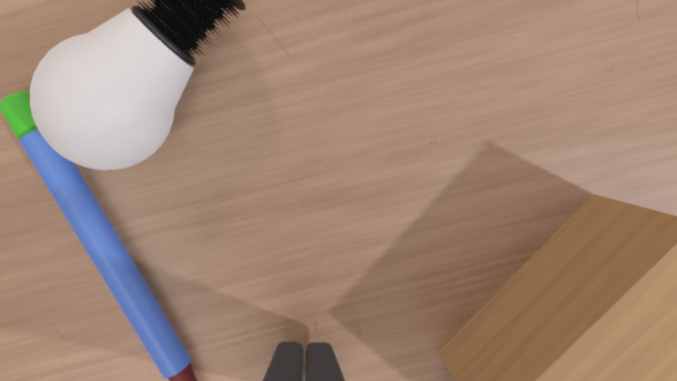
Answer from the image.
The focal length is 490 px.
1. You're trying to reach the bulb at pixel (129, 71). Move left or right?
left
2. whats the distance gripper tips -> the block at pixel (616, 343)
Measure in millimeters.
69 mm
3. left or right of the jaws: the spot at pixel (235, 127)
left
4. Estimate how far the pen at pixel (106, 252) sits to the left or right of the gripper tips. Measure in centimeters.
4.7 cm to the left
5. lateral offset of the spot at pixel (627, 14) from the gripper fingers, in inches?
3.0 in to the right
